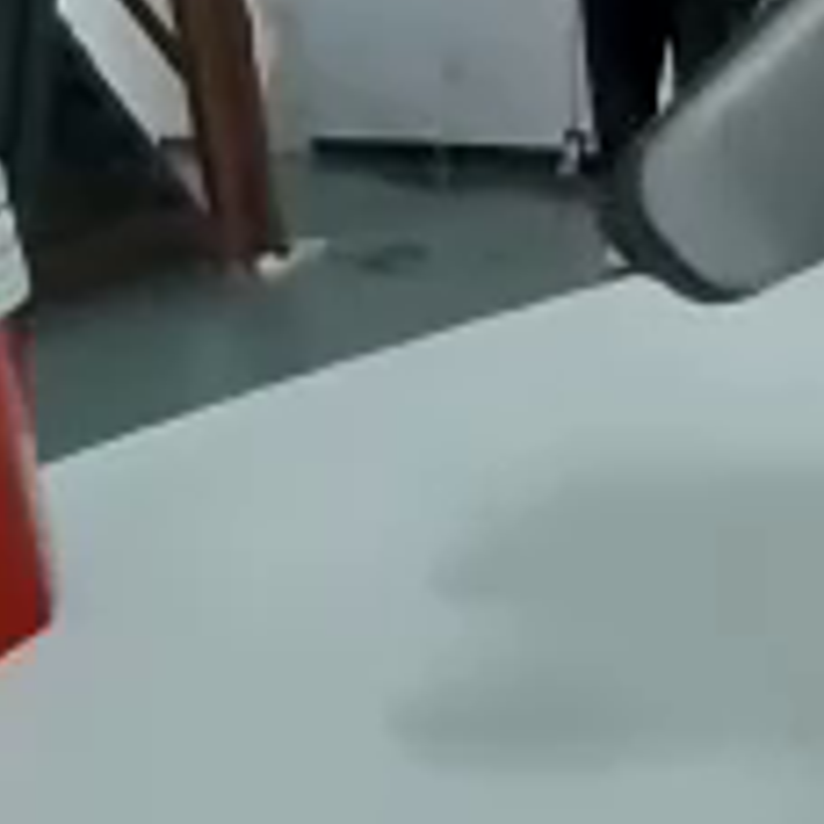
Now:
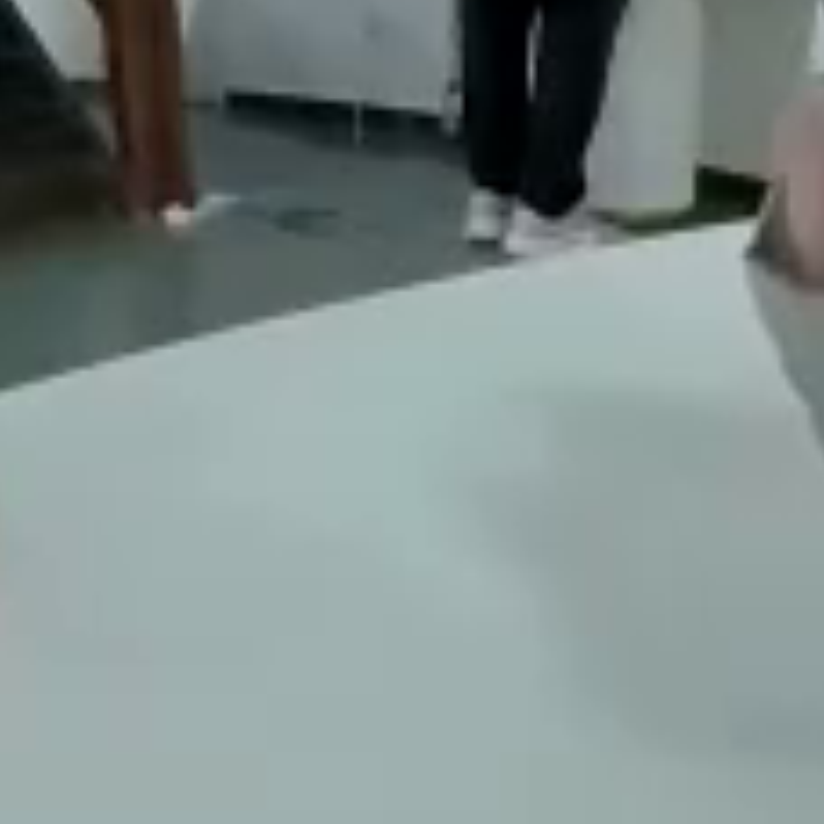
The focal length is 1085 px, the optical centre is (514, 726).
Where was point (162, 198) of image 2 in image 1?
[254, 248]
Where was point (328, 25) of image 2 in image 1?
[409, 68]
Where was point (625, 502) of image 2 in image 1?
[669, 522]
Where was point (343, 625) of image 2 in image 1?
[387, 658]
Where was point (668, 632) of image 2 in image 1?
[704, 648]
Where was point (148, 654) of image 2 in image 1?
[203, 695]
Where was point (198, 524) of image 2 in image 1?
[256, 568]
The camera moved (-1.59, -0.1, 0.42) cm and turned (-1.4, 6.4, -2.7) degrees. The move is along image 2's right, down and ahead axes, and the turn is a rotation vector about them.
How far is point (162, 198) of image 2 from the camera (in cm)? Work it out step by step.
Match in image 1: (254, 248)
Lens distortion: too large to triangulate
Estimated depth ≈ 260.5 cm
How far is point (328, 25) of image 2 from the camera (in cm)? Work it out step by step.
Match in image 1: (409, 68)
Lens distortion: too large to triangulate
Estimated depth ≈ 346.3 cm
